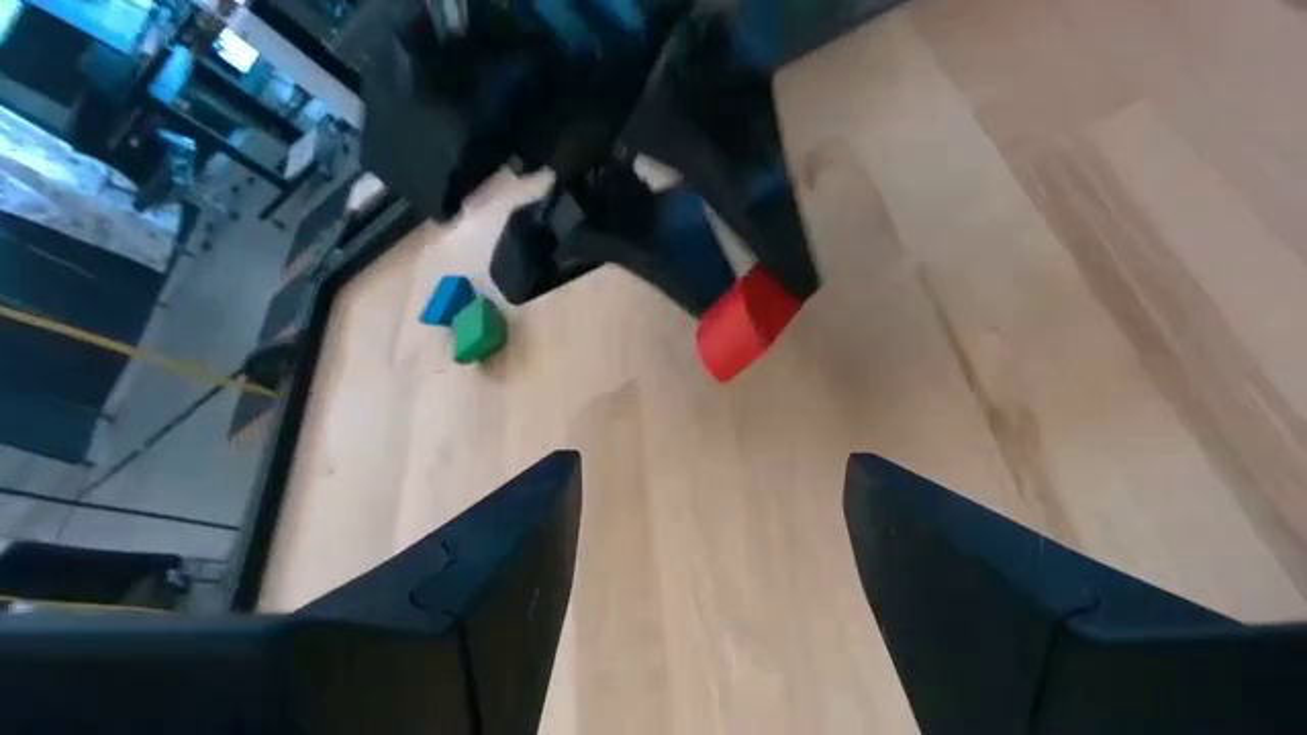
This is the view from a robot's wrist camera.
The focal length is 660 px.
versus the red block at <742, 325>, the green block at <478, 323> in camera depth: farther
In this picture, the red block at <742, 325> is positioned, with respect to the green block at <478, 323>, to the right.
